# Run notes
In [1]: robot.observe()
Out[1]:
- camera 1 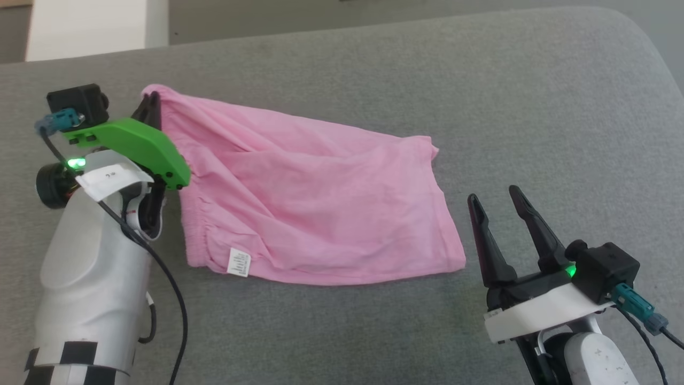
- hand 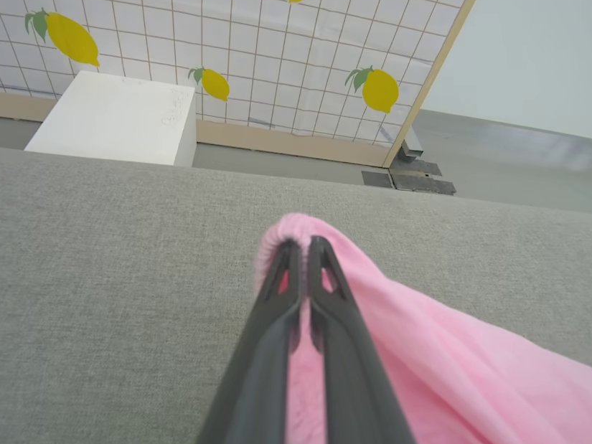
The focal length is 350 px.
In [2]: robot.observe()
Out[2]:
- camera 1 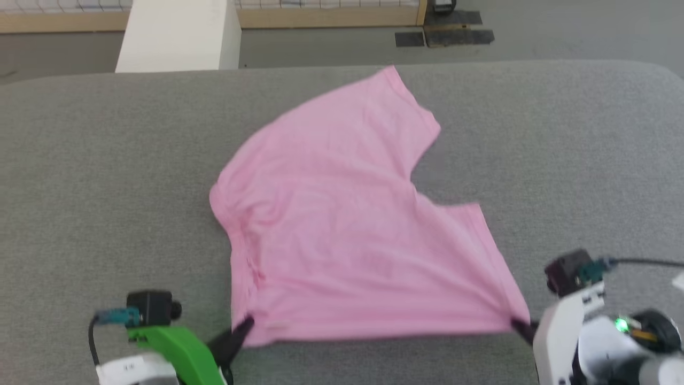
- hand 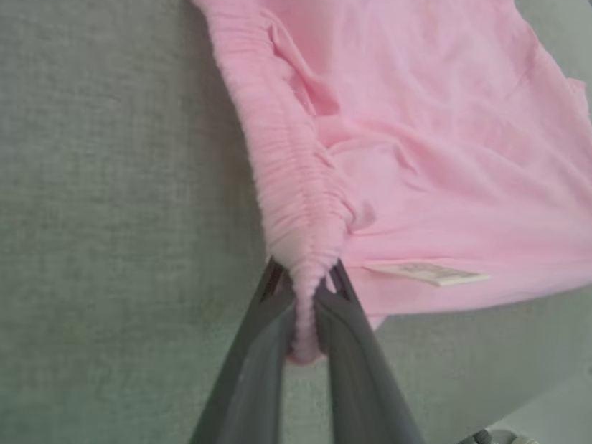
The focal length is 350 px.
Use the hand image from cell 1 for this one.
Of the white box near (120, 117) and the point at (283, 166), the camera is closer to the white box near (120, 117).
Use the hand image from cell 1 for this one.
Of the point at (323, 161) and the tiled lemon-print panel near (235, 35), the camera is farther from the point at (323, 161).
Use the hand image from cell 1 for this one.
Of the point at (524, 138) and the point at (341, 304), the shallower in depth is the point at (341, 304).
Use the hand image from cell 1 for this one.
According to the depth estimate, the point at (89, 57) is 65.5 centimeters from the camera.
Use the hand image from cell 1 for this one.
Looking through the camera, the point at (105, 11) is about 59.2 centimeters away.
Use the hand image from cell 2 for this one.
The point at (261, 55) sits 13.6 centimeters from the camera.
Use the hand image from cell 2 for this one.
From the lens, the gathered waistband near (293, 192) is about 11.0 centimeters away.
